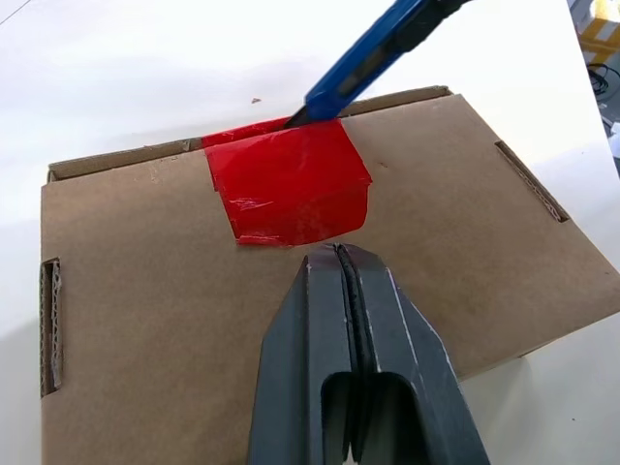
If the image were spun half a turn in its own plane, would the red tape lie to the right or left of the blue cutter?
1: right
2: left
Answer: 1
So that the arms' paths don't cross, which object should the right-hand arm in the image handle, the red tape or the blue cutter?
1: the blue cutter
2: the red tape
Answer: 1
